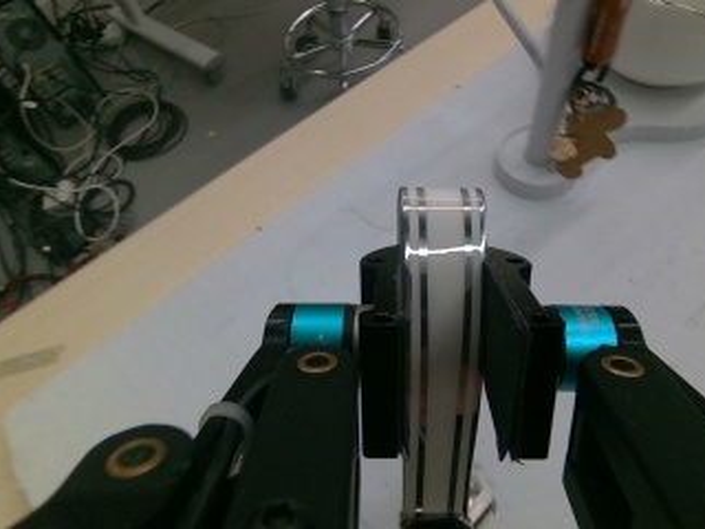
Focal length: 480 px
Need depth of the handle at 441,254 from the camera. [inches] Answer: 3 in
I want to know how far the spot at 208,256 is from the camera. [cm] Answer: 36 cm
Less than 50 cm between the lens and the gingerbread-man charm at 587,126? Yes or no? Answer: yes
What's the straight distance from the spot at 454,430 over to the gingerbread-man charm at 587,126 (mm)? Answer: 244 mm
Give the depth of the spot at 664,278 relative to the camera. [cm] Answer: 28 cm
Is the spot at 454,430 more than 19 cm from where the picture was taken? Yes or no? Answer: no
